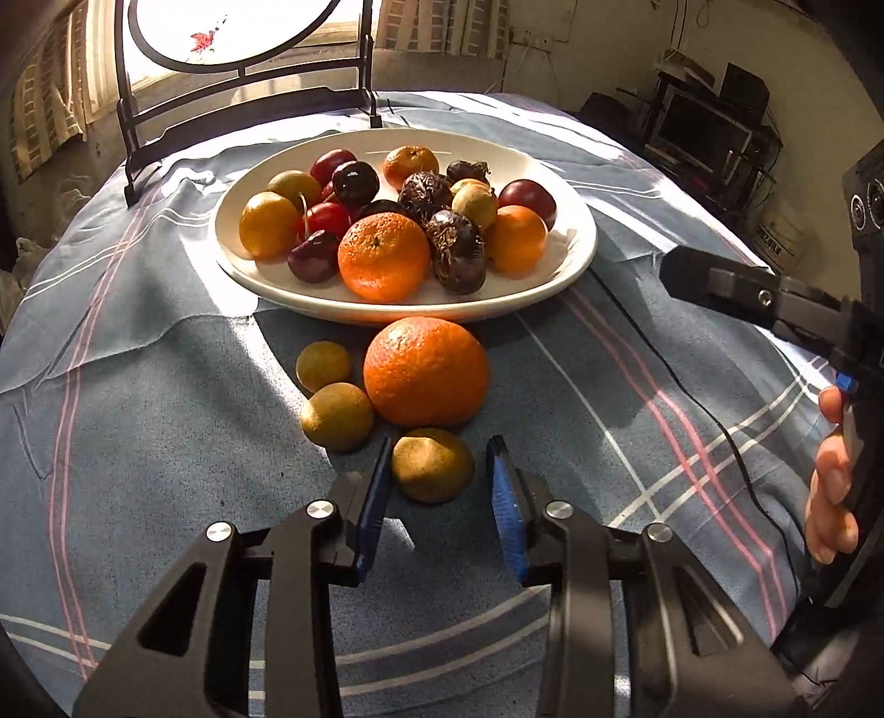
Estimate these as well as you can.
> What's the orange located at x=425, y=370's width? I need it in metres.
Probably around 0.044 m.
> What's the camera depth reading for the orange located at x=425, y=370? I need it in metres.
It's about 0.109 m away.
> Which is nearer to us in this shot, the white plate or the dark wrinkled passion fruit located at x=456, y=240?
Going with the dark wrinkled passion fruit.
